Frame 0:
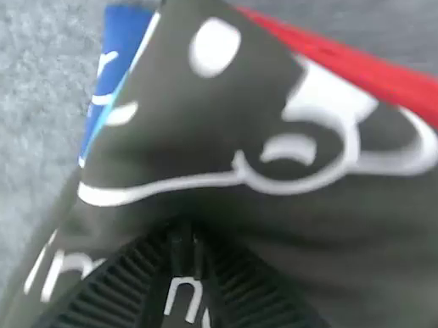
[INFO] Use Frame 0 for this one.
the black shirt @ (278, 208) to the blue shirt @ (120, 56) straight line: 79 millimetres
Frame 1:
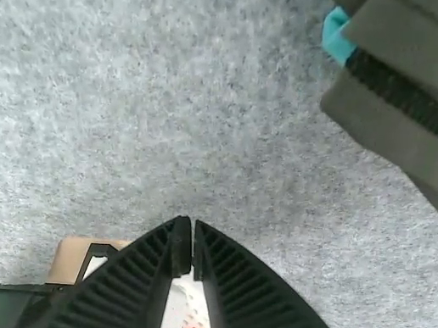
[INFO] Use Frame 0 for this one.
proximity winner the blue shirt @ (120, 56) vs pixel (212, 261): pixel (212, 261)
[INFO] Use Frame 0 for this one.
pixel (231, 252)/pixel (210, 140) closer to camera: pixel (231, 252)
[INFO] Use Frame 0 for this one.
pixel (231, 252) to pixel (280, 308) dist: 27 millimetres
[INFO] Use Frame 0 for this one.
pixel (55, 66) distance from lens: 152 millimetres
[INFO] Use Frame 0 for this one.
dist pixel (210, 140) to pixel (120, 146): 31 millimetres
